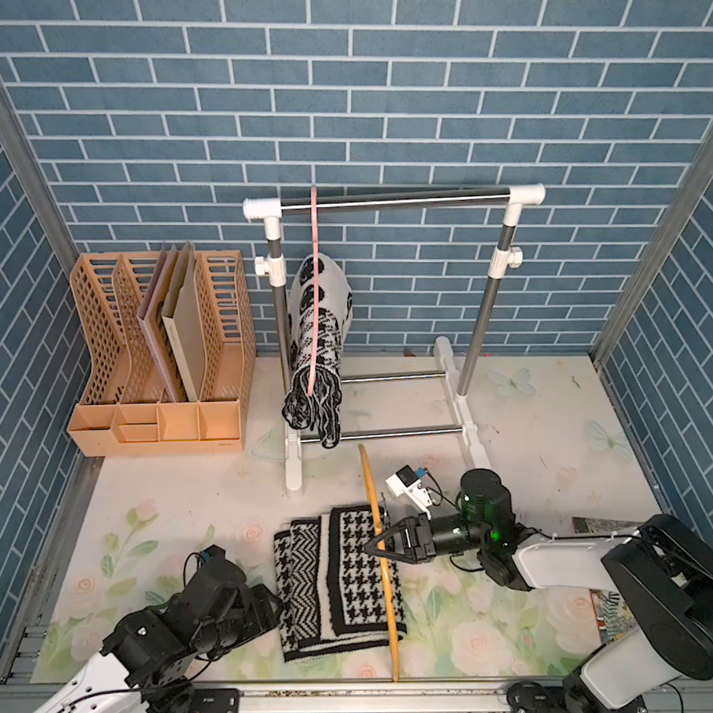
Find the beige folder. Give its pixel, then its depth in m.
(184, 327), 0.896 m
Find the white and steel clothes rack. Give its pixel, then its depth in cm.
(469, 428), 105.2 cm
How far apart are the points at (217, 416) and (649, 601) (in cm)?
79.7
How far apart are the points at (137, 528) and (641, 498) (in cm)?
97.6
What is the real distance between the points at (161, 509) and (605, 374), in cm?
108.2
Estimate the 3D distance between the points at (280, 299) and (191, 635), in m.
0.516
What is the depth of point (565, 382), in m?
1.200
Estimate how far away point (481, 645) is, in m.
0.820
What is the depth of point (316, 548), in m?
0.876
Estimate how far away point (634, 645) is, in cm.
54.3
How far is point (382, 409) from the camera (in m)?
1.132
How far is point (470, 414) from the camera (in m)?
1.086
